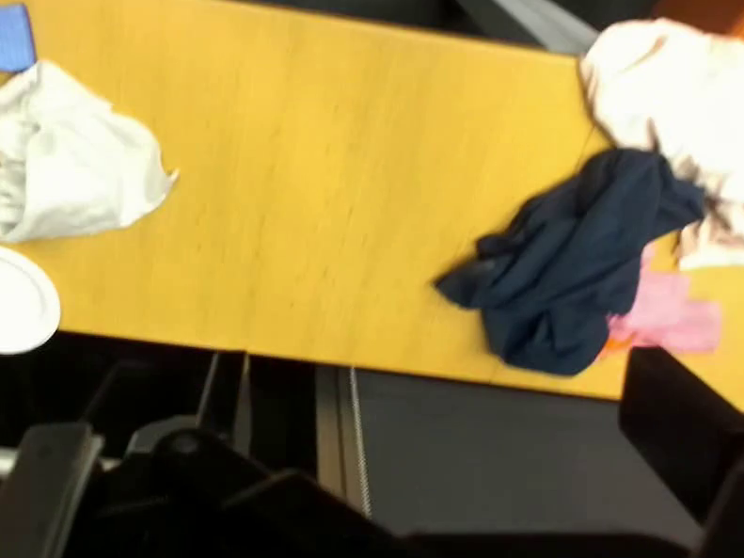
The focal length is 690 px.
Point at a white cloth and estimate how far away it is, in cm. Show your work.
Position in the image: (75, 182)
Edge pixels: (49, 237), (86, 89)
Size in pixels = √((86 − 49)² + (237 − 89)²) = 153 px
Physical size ≈ 17.1 cm
Depth = focal length × physical size ÷ size in pixels = 690 × 17.1 ÷ 153 = 77.1 cm
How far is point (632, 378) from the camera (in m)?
0.16
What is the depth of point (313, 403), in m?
1.00
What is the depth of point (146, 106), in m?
0.76
